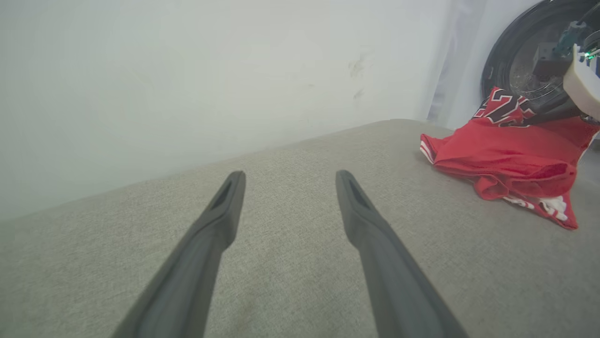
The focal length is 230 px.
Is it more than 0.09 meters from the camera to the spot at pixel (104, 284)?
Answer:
yes
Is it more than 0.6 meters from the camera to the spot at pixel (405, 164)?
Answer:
no
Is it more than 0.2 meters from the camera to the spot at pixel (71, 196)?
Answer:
yes
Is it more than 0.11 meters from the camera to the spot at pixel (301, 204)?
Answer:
yes
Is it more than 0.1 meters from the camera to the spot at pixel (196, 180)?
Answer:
yes
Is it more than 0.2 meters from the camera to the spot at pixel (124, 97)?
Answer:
yes
